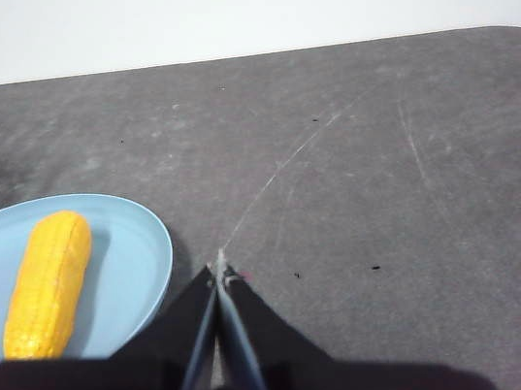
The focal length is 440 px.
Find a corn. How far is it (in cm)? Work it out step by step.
Pixel: (49, 278)
Endpoints: (17, 280), (78, 294)
Size in pixels = √((78 - 17)² + (294 - 280)²) = 63 px
Physical size ≈ 3.8 cm
Distance from the camera = focal length · physical size / size in pixels = 440 · 3.8 / 63 = 26.5 cm
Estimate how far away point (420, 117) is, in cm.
47.7
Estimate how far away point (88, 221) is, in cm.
36.7
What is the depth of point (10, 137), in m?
0.564
